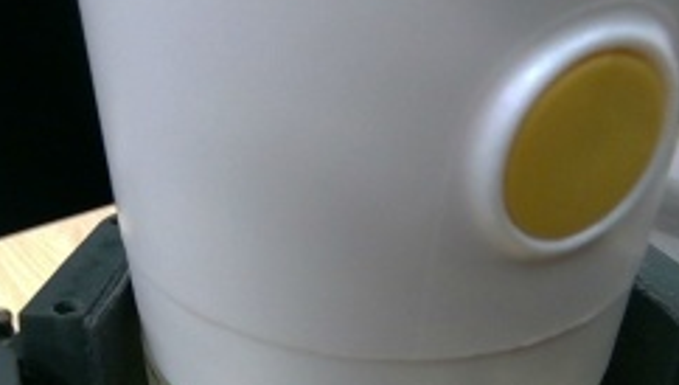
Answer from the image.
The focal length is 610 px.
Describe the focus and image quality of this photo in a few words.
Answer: Soft, slightly blurry and low resolution.
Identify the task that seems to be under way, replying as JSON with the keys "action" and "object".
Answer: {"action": "grasping or positioning to grasp", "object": "white cylindrical object with a yellow button"}
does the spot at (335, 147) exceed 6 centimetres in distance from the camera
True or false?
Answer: false
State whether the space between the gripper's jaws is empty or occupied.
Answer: It is occupied by a white, rounded object.
